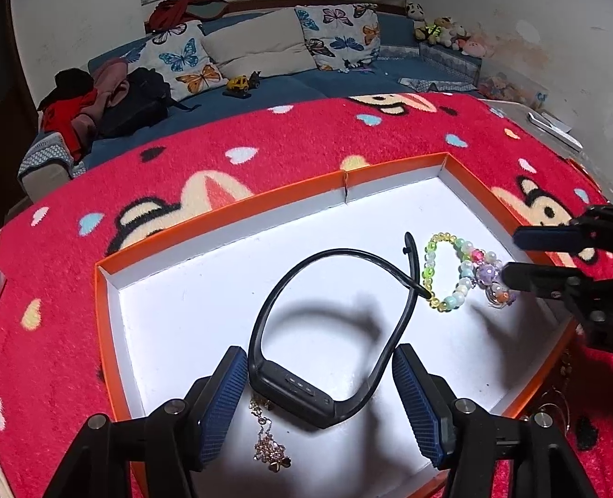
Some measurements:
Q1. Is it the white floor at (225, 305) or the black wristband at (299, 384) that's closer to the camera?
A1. The black wristband.

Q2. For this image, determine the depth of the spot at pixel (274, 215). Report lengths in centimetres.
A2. 20.0 cm.

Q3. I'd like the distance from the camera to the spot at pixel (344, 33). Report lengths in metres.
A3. 1.413 m.

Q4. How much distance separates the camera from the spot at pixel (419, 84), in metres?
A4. 1.305 m.

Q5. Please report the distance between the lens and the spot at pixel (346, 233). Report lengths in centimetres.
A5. 20.6 cm.

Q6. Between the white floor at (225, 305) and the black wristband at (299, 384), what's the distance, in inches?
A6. 2.8 in.

